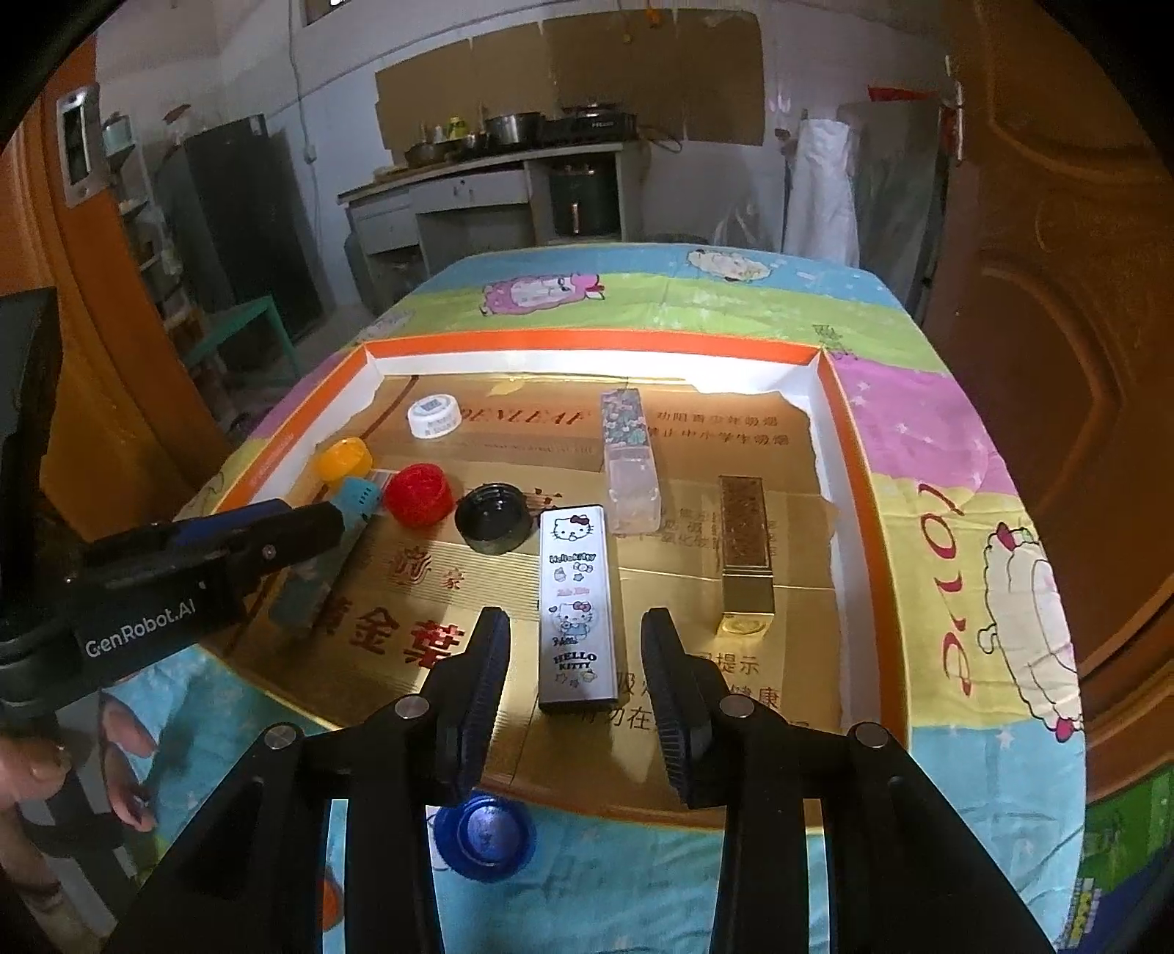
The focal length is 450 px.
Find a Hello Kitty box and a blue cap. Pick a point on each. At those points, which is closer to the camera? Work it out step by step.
Hello Kitty box: at (577, 603), depth: about 15.0 cm
Blue cap: at (484, 833), depth: about 10.9 cm
Depths: 10.9 < 15.0
Closer to the camera: blue cap
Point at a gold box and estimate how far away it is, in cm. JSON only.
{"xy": [743, 549], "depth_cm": 14.9}
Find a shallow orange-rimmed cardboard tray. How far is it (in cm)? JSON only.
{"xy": [856, 472], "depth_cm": 16.0}
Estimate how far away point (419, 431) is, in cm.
23.9
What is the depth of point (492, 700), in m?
0.09
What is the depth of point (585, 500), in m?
0.19
